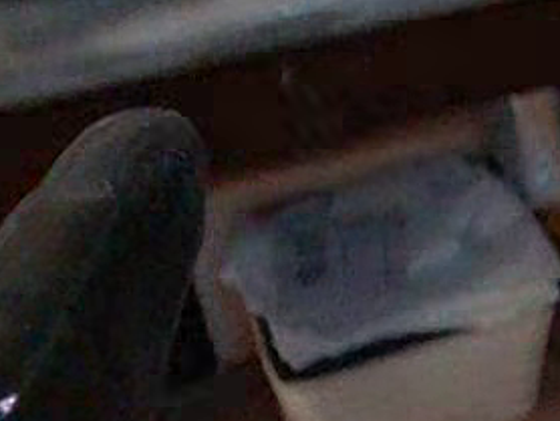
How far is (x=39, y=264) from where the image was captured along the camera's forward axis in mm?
72

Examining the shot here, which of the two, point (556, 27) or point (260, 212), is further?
point (260, 212)

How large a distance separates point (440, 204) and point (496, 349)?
16.8 cm

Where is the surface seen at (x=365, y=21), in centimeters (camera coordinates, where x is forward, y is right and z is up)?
(34.5, 3.6, 8.1)

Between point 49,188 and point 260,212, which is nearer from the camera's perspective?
point 49,188

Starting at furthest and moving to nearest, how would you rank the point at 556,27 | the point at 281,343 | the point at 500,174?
the point at 500,174
the point at 281,343
the point at 556,27

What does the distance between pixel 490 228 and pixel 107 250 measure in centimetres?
83.4

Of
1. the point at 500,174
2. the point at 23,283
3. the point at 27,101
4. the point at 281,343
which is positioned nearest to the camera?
the point at 23,283

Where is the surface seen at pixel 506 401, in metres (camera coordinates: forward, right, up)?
(0.946, 0.261, -0.220)

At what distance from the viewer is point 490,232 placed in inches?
34.24

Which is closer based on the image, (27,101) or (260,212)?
(27,101)

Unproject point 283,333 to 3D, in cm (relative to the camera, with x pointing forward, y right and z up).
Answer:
(82.9, 0.5, -11.8)

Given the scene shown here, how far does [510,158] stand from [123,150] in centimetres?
88.5

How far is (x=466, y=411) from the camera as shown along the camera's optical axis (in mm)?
943

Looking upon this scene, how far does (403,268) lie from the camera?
855mm

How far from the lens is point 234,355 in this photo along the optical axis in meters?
1.101

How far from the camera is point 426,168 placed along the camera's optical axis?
0.963 meters

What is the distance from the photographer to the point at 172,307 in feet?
0.306

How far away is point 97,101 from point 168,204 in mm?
276

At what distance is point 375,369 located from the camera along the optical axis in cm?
85.9

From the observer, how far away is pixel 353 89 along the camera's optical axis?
1.297 ft

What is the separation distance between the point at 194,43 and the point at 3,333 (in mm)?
280

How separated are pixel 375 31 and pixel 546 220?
692 mm
